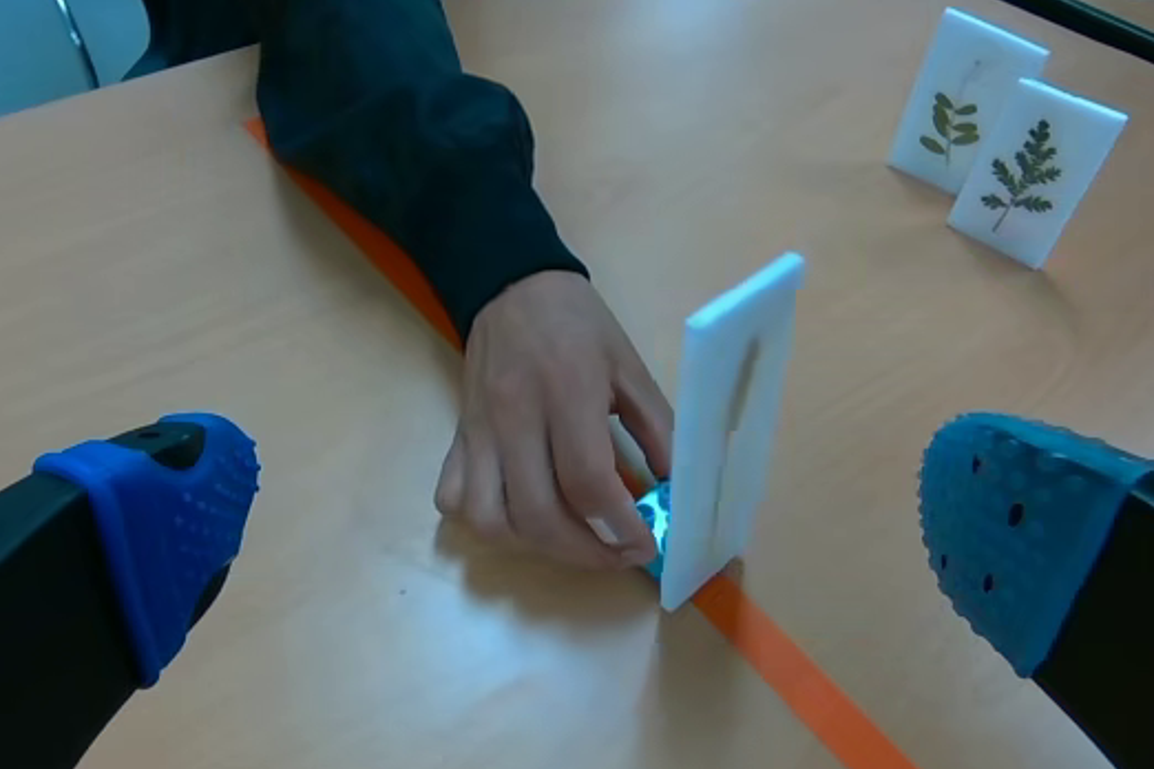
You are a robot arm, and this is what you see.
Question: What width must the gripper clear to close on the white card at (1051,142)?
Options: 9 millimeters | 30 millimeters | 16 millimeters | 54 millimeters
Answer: 54 millimeters

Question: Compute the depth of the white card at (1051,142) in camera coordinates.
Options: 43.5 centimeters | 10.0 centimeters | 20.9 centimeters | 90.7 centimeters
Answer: 43.5 centimeters

